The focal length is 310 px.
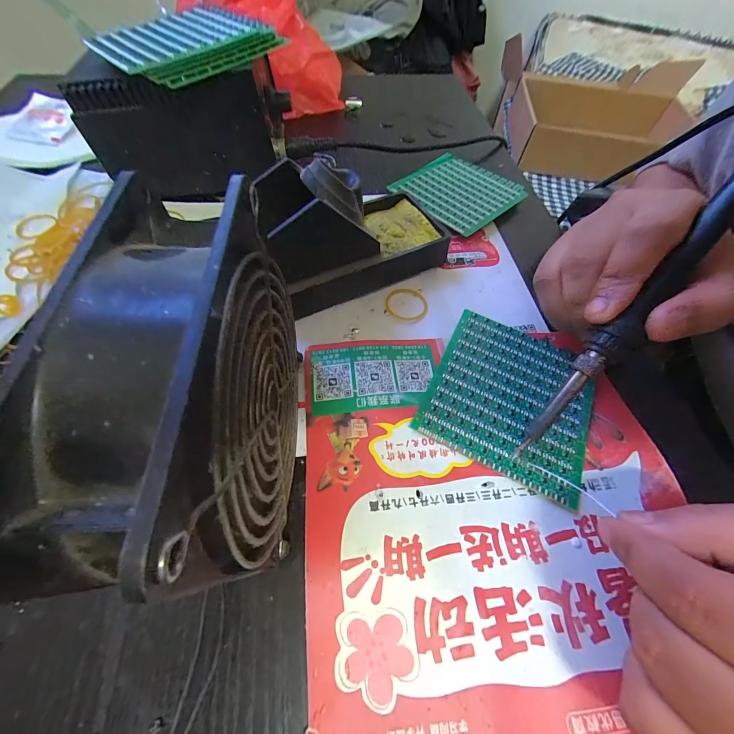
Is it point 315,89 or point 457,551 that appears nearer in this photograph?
point 457,551

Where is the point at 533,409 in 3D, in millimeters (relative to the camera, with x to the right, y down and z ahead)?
(102, 26, 191)

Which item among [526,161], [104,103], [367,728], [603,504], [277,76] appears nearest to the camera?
[367,728]

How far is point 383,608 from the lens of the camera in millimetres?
141

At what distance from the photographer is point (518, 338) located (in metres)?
0.215

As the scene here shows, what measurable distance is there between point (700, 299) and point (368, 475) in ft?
0.575

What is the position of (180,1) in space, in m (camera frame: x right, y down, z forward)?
(-0.247, -0.486, 0.418)

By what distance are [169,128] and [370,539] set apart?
1.063 feet

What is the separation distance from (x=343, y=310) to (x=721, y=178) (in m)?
0.312

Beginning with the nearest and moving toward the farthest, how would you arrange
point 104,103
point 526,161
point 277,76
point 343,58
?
point 104,103 < point 277,76 < point 526,161 < point 343,58

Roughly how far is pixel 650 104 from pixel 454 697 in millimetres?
1141

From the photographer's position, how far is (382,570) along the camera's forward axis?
0.478ft

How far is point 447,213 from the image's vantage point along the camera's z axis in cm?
28.1

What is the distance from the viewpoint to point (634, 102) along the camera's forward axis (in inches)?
28.77

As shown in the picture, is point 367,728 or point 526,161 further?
point 526,161

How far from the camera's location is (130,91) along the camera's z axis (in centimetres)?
22.4

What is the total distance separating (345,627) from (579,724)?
0.096 metres

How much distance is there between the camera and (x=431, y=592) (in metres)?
0.144

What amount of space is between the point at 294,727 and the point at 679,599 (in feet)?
0.479

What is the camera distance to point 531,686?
12.8cm

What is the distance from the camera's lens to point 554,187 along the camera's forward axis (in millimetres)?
647

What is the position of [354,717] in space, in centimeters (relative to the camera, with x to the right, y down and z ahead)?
(-0.5, 14.0, 12.5)

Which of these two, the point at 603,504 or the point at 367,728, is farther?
the point at 603,504
